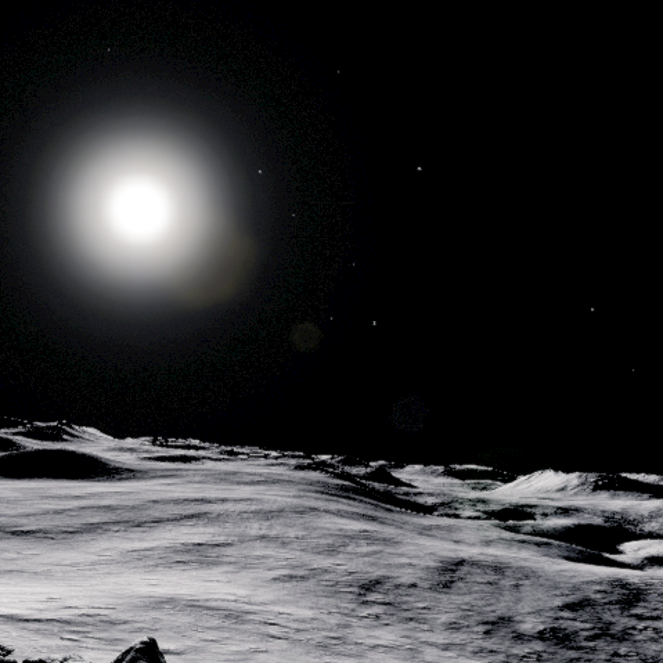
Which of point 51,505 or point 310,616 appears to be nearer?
point 310,616

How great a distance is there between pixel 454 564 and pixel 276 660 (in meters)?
38.3

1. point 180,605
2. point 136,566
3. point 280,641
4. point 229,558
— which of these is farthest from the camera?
point 229,558

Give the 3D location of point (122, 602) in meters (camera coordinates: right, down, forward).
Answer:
(-12.14, 16.16, 24.87)

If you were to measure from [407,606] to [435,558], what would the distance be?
19920mm

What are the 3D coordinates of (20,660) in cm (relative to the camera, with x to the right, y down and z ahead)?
(-1051, 1134, 1439)

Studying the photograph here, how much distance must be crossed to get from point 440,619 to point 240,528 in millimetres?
38642

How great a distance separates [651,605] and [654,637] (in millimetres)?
9963

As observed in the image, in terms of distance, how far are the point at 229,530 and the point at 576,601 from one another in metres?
44.2

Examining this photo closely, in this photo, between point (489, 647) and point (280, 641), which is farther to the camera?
point (489, 647)

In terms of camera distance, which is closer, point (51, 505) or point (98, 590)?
point (98, 590)

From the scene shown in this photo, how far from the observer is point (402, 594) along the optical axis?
123 feet

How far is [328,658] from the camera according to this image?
2077cm

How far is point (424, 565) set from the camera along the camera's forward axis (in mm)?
48413

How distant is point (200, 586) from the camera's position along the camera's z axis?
33.0 m

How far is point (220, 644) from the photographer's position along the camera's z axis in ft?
66.2

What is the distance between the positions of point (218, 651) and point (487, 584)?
34.5 metres

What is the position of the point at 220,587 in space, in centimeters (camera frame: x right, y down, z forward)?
(-854, 2033, 3290)

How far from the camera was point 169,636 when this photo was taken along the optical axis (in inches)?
800

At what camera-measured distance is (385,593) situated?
37339 mm

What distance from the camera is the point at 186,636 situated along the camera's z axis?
67.8 feet

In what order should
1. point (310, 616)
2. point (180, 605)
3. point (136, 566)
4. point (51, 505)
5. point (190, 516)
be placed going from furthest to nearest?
1. point (51, 505)
2. point (190, 516)
3. point (136, 566)
4. point (310, 616)
5. point (180, 605)

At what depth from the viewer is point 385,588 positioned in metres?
38.6
